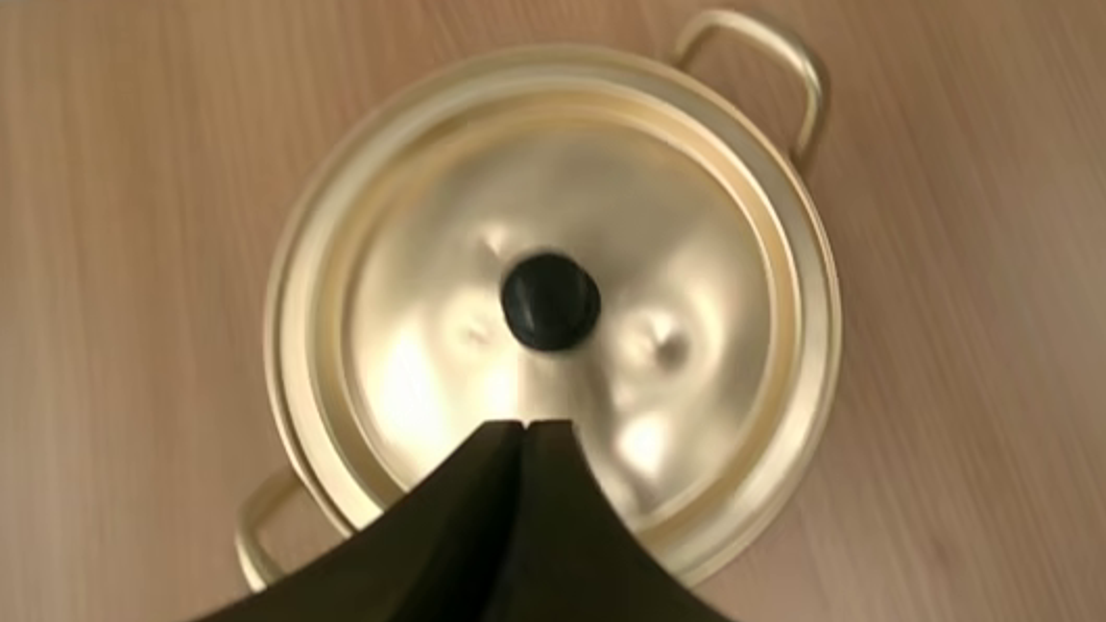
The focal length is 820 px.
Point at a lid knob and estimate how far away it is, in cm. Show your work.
Pixel: (547, 295)
Edges: (535, 256), (566, 349)
Span in the image = √((566 − 535)² + (349 − 256)²) = 98 px
True span ≈ 2.7 cm
Depth = focal length × true span / span in the image = 820 × 2.7 / 98 = 22.6 cm
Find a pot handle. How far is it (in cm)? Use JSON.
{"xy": [247, 547], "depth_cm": 20.9}
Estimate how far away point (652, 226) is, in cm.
25.3
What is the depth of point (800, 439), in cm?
22.6
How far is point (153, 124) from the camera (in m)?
0.350
